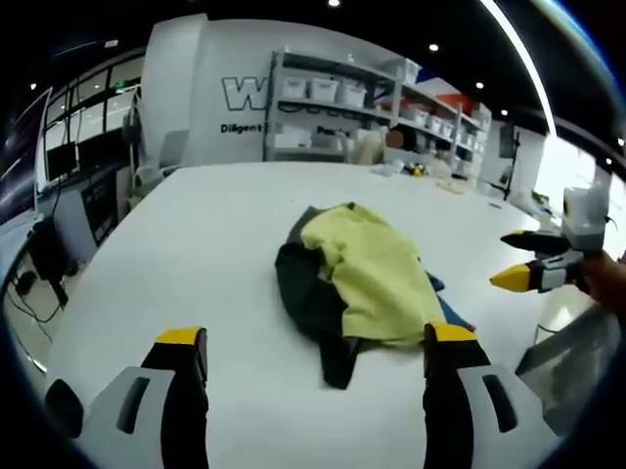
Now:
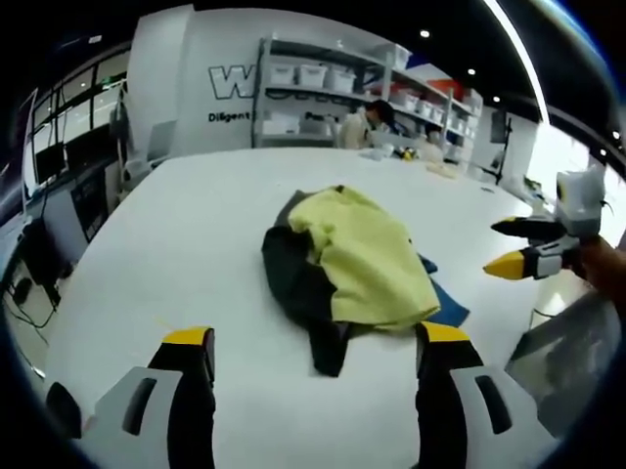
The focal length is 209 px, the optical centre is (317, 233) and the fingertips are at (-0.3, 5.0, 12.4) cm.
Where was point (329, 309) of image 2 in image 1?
[340, 324]
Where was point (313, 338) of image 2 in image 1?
[323, 352]
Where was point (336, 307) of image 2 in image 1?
[347, 323]
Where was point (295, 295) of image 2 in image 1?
[308, 311]
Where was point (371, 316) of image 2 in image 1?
[380, 331]
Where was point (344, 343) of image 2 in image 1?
[354, 357]
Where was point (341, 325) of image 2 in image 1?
[351, 340]
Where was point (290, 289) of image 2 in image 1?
[303, 305]
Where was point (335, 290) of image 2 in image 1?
[347, 307]
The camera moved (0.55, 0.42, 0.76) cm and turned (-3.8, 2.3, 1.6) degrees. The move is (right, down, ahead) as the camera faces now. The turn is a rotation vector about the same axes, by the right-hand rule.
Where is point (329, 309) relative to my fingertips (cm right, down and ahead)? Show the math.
Match in image 1: (340, 324)
Lens distortion: small
With the camera's turn undone = (340, 324) rotated by (3.8, -2.3, -1.6) degrees = (333, 307)
Parallax in x = 333 - 329 = 4 px, too small to triangulate
Estimated depth: about 19.2 cm
Right of the camera: about 1.1 cm
Down from the camera: about 7.3 cm
Offset = (right, down, depth) - fingertips = (1.1, 7.3, 19.2) - (-0.3, 5.0, 12.4) = (1.4, 2.3, 6.8) cm
Between the fingers? no
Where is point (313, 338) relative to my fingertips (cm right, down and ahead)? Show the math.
Match in image 1: (323, 352)
Lens distortion: too large to triangulate
Estimated depth: about 18.2 cm
Right of the camera: about -0.4 cm
Down from the camera: about 10.1 cm
Offset = (right, down, depth) - fingertips = (-0.4, 10.1, 18.2) - (-0.3, 5.0, 12.4) = (-0.1, 5.1, 5.8) cm
Between the fingers? no
